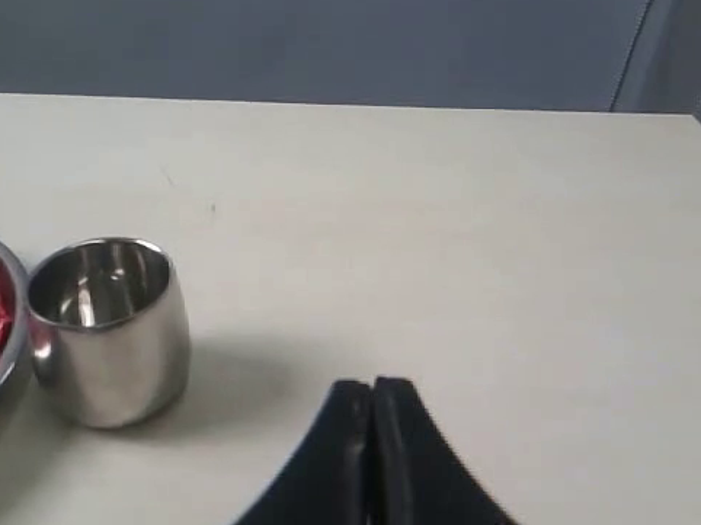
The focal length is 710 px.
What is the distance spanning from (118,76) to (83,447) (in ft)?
2.20

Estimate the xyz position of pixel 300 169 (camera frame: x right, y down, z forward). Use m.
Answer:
(-0.040, -0.074, 0.569)

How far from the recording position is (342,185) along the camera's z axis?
0.55 metres

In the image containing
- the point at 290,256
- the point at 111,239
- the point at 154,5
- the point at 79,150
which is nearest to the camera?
the point at 111,239

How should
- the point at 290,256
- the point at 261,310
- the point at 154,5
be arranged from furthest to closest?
the point at 154,5
the point at 290,256
the point at 261,310

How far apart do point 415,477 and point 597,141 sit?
59.7cm

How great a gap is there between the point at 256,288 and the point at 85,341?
14.4 cm

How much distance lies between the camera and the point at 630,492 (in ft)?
1.16

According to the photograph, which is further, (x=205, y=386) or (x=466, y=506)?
(x=205, y=386)

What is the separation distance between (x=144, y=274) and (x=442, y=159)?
0.982 feet

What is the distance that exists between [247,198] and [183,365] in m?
0.19

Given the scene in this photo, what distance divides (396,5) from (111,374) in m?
0.68

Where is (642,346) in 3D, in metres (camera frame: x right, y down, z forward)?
(0.176, 0.051, 0.431)

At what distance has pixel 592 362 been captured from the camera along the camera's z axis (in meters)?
0.42

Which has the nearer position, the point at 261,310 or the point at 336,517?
the point at 336,517

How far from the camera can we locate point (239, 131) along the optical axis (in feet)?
2.01

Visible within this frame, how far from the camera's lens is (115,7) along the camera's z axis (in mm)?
866

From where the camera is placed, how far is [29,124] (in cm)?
60.6

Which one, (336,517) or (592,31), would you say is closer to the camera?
(336,517)

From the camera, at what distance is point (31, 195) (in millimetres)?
525

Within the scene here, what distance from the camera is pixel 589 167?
591 millimetres

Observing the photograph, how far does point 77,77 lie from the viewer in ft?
3.03

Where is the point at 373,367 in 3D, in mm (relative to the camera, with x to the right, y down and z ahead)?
(13, 59, 409)
